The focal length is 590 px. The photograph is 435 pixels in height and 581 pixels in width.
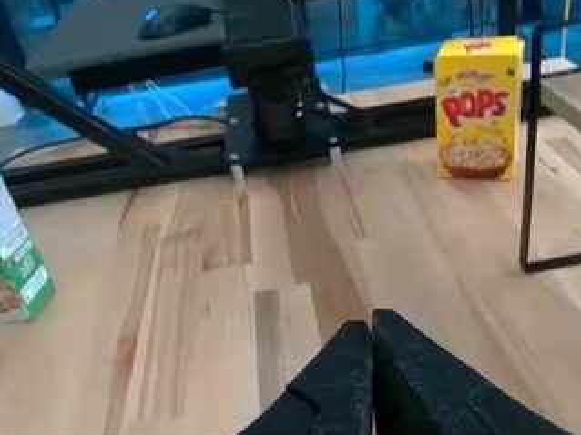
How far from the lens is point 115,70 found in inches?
37.13

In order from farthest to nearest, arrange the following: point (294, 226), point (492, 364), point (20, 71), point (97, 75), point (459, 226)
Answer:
point (97, 75), point (20, 71), point (294, 226), point (459, 226), point (492, 364)

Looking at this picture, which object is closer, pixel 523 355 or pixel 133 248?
pixel 523 355

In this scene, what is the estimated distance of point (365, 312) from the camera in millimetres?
426

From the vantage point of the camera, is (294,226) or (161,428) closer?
(161,428)

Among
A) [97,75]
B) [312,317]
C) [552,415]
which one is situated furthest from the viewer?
[97,75]

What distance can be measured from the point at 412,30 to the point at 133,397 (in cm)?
325.8

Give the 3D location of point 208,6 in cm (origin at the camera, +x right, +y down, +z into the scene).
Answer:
(-14.5, -37.6, 106.2)

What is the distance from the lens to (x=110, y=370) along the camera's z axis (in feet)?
1.370

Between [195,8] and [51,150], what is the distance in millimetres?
368

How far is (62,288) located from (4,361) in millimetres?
86

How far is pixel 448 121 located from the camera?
54.0cm

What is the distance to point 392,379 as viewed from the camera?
82mm

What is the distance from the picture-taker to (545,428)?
6.2 cm

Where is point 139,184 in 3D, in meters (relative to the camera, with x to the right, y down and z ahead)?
(-0.166, -0.036, 0.658)

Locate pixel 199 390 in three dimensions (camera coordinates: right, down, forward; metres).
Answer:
(-0.059, 0.114, 0.387)

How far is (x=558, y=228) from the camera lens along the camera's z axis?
47.5 centimetres

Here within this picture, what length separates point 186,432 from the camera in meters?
0.359

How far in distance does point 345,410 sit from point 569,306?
0.381 meters

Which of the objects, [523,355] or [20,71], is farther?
[20,71]

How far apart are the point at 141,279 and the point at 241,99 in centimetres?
33.4

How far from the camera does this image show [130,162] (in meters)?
0.666

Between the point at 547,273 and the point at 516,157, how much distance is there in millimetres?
151
